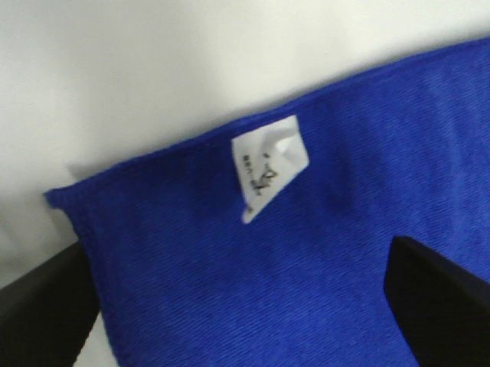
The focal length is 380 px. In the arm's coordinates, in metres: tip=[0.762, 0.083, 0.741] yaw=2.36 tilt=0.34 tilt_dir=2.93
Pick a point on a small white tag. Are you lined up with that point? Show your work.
Small white tag: pixel (267, 164)
Where the gripper would land: (233, 252)
Gap right in the picture ≈ 0.008 m
Gap up in the picture ≈ 0.032 m
Picture right, in the arm's axes = (cos(yaw), sin(yaw)) = (cos(2.36), sin(2.36)) = (-0.710, 0.704)
Picture up, in the arm's axes = (-sin(yaw), cos(yaw)) = (-0.704, -0.710)
Move = gap right × picture right + gap up × picture up = 0.008 × (-0.710, 0.704) + 0.032 × (-0.704, -0.710) = (-0.028, -0.017) m
Target = tip + move = (0.762, 0.083) + (-0.028, -0.017) = (0.734, 0.066) m
Length of the move = √((-0.028)² + (-0.017)²) = 0.033 m
Lined up (within 0.02 m)? 0.033 ≥ 0.02, so no
